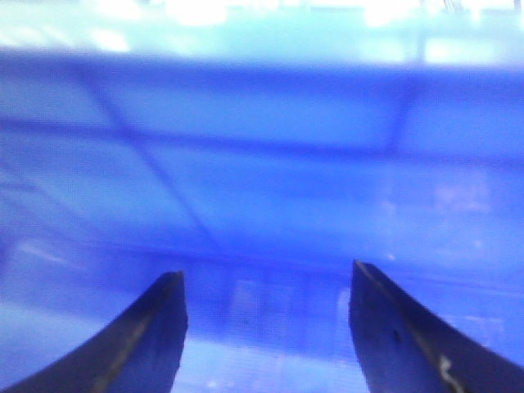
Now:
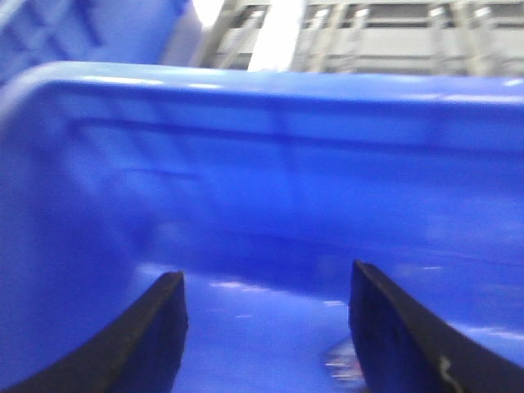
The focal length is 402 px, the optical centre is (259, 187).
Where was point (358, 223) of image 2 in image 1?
[285, 244]
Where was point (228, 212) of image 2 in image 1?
[103, 229]
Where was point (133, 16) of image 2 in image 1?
out of view
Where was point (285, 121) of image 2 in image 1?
[119, 106]
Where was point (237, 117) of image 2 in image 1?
[30, 98]
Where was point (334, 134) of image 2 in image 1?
[215, 129]
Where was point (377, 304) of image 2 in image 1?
on the gripper
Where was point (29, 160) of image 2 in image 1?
out of view
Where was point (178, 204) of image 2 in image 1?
[28, 219]
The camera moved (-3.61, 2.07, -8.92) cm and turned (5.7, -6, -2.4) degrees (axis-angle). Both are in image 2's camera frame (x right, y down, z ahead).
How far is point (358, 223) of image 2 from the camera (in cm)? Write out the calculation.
Match in image 1: (285, 244)
Lens distortion: small
Without the rotation = (285, 244) rotated by (-5.7, 6, 2.4) degrees = (325, 288)
Shift in y = 288 - 223 = 65 px
Pixels from centre = 288 - 187 = 101 px
Depth = (focal length * move down - pixels from centre * move ahead) / shift = (402 * 2.07 - 101 * (-8.92)) / 65 = (832.14 - (-900.92)) / 65 = 1733.06 / 65 = 26.7 cm
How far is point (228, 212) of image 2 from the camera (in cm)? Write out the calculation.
Match in image 1: (103, 229)
Lens distortion: small
Without the rotation = (103, 229) rotated by (-5.7, 6, 2.4) degrees = (145, 262)
Shift in x = 145 - 228 = -83 px
Pixels from centre = 145 - 259 = -114 px
Depth = (focal length * move right - pixels from centre * move ahead) / shift = (402 * (-3.61) - (-114) * (-8.92)) / (-83) = (-1451.22 - 1016.88) / (-83) = -2468.1 / (-83) = 29.7 cm
